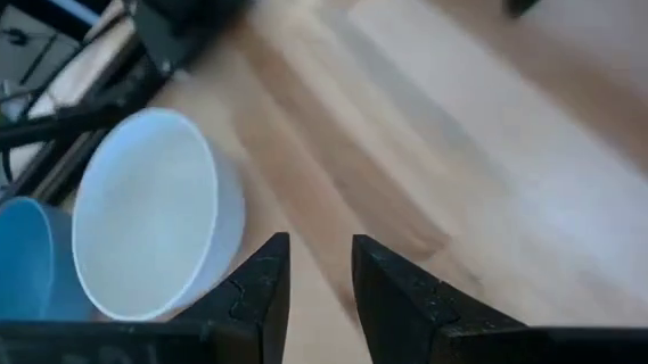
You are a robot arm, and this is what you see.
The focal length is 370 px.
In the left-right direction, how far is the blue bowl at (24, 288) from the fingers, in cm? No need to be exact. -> About 30cm left.
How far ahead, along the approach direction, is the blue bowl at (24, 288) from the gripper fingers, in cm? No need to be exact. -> Estimated 24cm.
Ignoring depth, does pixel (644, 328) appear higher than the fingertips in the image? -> No.
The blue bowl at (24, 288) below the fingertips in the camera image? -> Yes.
